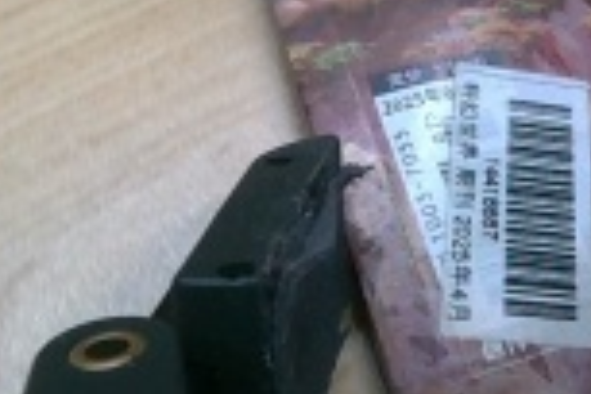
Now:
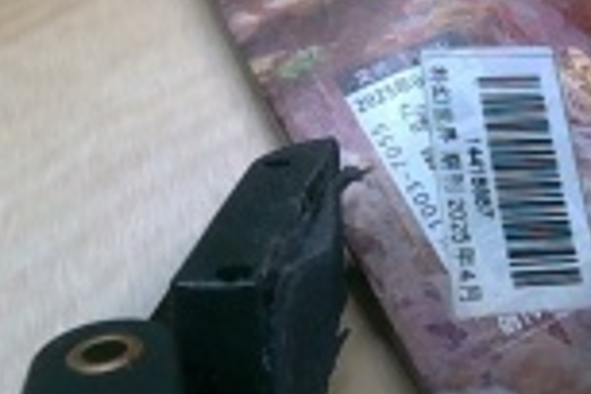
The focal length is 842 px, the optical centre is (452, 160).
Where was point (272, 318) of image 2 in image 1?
on the gripper
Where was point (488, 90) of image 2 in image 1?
moved
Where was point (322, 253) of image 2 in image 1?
on the gripper
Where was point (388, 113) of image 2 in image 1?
moved
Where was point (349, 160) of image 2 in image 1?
moved
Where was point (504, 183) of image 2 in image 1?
moved
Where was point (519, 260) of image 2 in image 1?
moved
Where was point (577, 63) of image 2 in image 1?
moved
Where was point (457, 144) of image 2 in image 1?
moved
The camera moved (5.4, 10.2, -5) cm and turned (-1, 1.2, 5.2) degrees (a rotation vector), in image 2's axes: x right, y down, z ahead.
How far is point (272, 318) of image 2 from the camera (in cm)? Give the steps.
Same point in image 1: it moves with the camera, so can't triangulate
Depth by eye ≈ 6.8 cm
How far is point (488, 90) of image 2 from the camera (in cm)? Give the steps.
Same point in image 1: it moved, so can't triangulate
Depth by eye ≈ 10.7 cm
